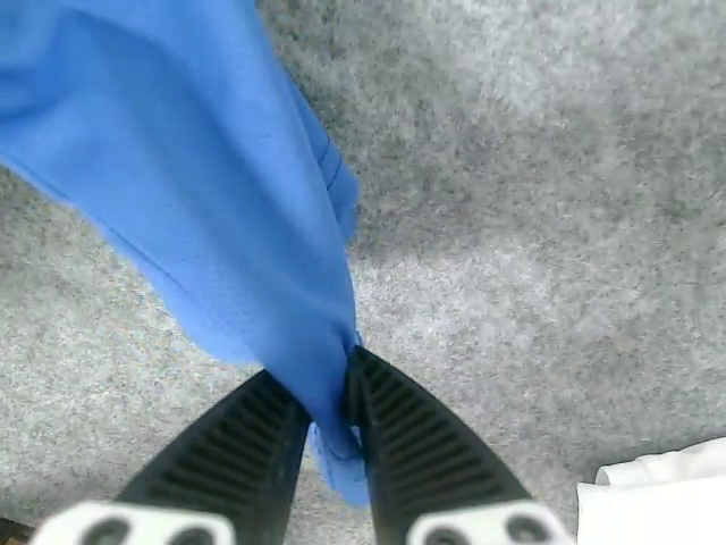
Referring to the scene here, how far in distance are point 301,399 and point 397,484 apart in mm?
38

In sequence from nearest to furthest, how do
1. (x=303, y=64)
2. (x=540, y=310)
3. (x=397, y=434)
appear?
(x=397, y=434)
(x=303, y=64)
(x=540, y=310)

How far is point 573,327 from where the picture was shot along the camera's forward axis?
8.63 inches

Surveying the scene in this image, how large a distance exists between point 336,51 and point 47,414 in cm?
21.4

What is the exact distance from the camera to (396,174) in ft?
0.627

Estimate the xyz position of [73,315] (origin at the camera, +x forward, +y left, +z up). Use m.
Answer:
(0.221, 0.129, -0.018)

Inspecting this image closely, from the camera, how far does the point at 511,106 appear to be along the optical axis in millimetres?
180

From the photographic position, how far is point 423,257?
205 mm

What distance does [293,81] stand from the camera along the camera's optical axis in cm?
17.8

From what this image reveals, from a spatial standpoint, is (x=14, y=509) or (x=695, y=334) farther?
(x=14, y=509)

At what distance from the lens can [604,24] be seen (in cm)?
16.9

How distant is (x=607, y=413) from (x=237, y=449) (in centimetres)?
20.0

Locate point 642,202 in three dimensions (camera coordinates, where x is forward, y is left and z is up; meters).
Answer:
(0.195, -0.102, 0.027)

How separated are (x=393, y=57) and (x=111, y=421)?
0.684ft

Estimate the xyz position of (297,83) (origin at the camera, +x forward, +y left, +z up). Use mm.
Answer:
(178, 26, 66)

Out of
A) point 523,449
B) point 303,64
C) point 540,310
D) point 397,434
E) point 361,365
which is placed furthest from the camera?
point 523,449

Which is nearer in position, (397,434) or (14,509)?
(397,434)

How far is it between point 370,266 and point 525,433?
0.115 m

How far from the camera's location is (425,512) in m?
0.082

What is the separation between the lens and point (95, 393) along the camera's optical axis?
0.785ft

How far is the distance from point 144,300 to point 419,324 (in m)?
0.117

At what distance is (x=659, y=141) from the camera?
18.5 cm

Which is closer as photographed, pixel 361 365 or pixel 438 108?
pixel 361 365
